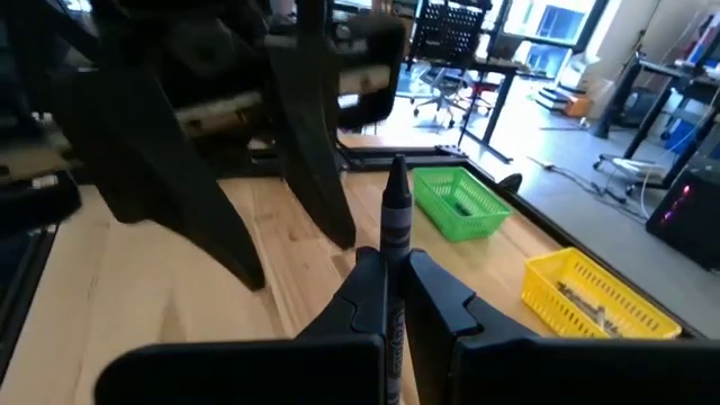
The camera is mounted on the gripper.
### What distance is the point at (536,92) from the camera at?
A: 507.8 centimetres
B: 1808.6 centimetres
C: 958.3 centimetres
A: 507.8 centimetres

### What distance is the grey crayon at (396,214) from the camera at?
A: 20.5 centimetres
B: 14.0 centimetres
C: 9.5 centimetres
C: 9.5 centimetres

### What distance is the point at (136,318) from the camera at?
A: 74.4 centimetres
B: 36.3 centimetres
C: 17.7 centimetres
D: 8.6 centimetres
B: 36.3 centimetres

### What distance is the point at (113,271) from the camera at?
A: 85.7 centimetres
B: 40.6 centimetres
B: 40.6 centimetres

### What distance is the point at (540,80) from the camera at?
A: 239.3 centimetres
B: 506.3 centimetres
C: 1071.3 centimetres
B: 506.3 centimetres

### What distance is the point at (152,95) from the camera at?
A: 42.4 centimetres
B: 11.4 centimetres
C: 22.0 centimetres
B: 11.4 centimetres

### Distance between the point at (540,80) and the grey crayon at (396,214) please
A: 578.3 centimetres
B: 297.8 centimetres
A: 578.3 centimetres

